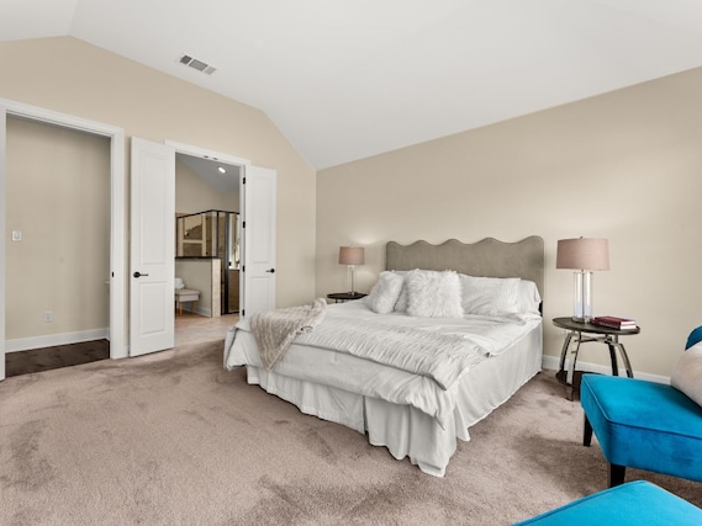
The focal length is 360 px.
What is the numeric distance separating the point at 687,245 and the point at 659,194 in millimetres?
481

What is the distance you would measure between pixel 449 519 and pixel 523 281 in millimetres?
2613

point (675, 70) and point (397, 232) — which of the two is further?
point (397, 232)

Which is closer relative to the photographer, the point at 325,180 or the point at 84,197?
the point at 84,197

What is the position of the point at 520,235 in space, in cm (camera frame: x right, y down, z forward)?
(180, -29, 377)

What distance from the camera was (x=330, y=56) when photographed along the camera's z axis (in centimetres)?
382

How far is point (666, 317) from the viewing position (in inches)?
115

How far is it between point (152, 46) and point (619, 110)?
4.59 metres

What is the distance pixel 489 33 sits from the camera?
121 inches

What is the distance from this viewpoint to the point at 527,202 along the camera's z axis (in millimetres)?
3709

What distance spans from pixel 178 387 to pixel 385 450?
75.2 inches

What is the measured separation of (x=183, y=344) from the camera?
459 cm

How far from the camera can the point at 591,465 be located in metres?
1.84

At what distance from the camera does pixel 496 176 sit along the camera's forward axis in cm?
394

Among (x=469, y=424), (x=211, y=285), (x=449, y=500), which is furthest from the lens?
(x=211, y=285)

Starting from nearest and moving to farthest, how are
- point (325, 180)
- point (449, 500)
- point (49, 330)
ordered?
point (449, 500) → point (49, 330) → point (325, 180)

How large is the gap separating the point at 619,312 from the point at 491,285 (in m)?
1.13

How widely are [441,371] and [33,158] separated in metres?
5.21

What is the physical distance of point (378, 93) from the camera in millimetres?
4189

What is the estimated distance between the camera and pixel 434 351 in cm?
195

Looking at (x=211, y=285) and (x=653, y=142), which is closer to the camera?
(x=653, y=142)

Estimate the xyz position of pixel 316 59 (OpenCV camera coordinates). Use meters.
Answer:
(-0.36, -2.18, 3.91)

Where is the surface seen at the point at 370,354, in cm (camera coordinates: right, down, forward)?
(12, 54, 214)
